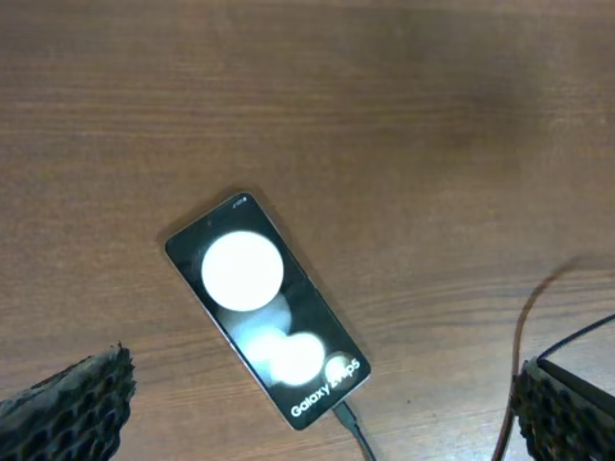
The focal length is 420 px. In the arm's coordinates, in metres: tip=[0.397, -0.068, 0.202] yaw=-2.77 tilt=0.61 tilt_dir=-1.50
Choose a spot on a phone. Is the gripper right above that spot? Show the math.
Phone: at (264, 307)
Where the gripper would land: (270, 313)
Gap right in the image ~ -0.005 m
Gap up in the image ~ 0.004 m
Image right, in the arm's axes = (cos(yaw), sin(yaw)) = (cos(-2.77), sin(-2.77)) = (-0.932, -0.363)
Image up, in the arm's axes = (-sin(yaw), cos(yaw)) = (0.363, -0.932)
Move = gap right * image right + gap up * image up = -0.005 * (-0.932, -0.363) + 0.004 * (0.363, -0.932) = (0.006, -0.002) m
Target = tip + move = (0.397, -0.068) + (0.006, -0.002) = (0.403, -0.070) m
Distance to move = sqrt(0.006**2 + (-0.002)**2) = 0.006 m
Lined up (within 0.02 m)? 0.006 < 0.02, so yes
